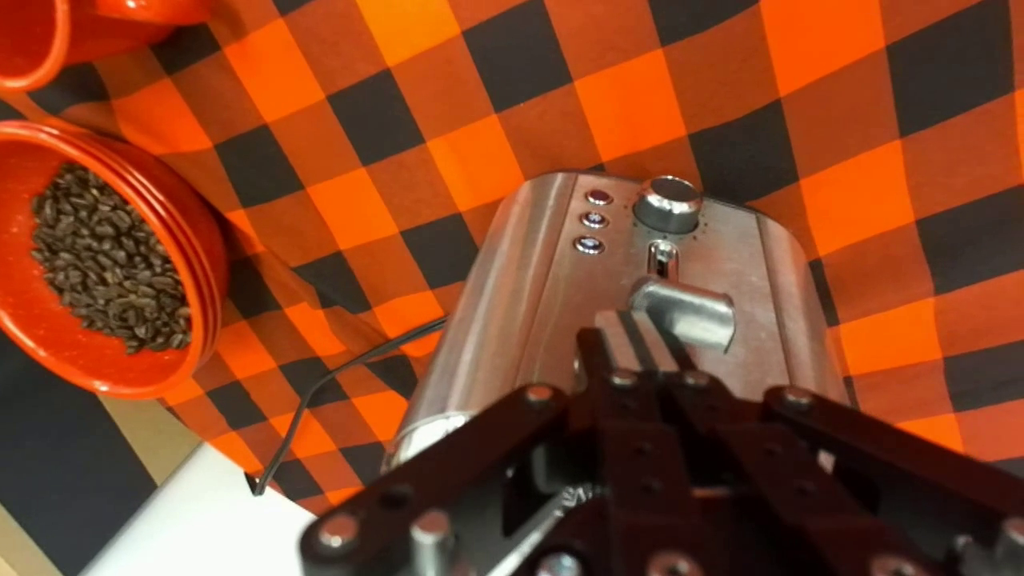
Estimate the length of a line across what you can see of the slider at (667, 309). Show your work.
Physical size ≈ 3.3 cm
Endpoints: (628, 300), (735, 327)
Size in the image = sqrt((735 - 628)^2 + (327 - 300)^2) = 110 px
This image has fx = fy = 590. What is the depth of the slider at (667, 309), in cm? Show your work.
Distance from the camera = focal length * physical size / size in the image = 590 * 3.3 / 110 = 17.7 cm
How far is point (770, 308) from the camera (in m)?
0.206
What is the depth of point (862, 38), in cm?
23.4
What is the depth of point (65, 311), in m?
0.374
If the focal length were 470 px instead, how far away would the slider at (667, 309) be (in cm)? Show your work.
Distance from the camera = focal length * physical size / size in the image = 470 * 3.3 / 110 = 14.1 cm
